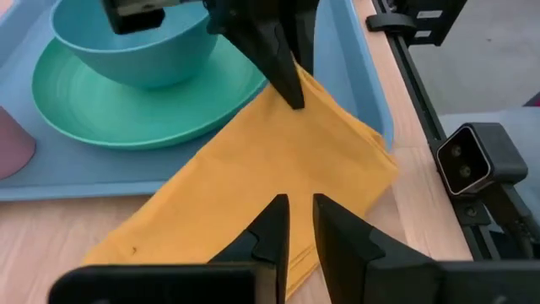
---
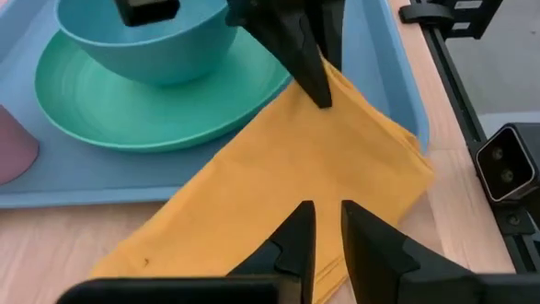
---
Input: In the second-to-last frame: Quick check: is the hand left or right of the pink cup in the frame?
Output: right
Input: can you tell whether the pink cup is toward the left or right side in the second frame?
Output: left
